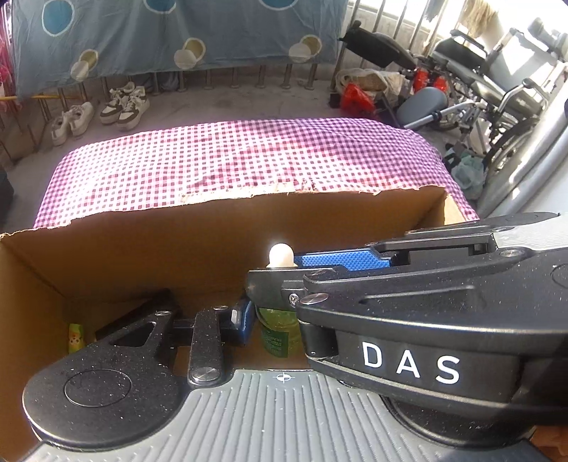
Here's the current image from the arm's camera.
Measure how far the spot at pixel (102, 251) and the open cardboard box seen at (141, 256) are from each other. Use a full sentence.
Answer:
The spot at pixel (102, 251) and the open cardboard box seen at (141, 256) sit about 2.5 centimeters from each other.
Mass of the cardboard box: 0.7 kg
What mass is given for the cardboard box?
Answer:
0.7 kg
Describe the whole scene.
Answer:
A black gripper reaches into an open cardboard box with a few items inside. Beyond the box is a pink-and-white checked cloth, and further back there are shoes on the floor, a hanging blue-grey sheet with round patterns, and what looks like exercise equipment or a bike.
camera to the open cardboard box seen at (141, 256) distance pls
Use a full sentence.
Answer:
From the viewpoint of this photo, the open cardboard box seen at (141, 256) is 13.9 centimeters away.
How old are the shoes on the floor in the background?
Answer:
The photo can't show how old the shoes are.
So how far away from us is the small yellow-green packet seen at (76, 337) in this picture? Use a full sentence.
Answer:
By my estimate, the small yellow-green packet seen at (76, 337) is 14.6 centimeters from the camera.
how far between the small yellow-green packet seen at (76, 337) and the hanging blue sheet seen at (177, 36)
Use a full sentence.
Answer:
The distance separating the small yellow-green packet seen at (76, 337) and the hanging blue sheet seen at (177, 36) is roughly 123.1 centimeters.
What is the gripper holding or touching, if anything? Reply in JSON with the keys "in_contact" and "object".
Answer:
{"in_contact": true, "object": "green cylindrical item with a rounded whitish top"}
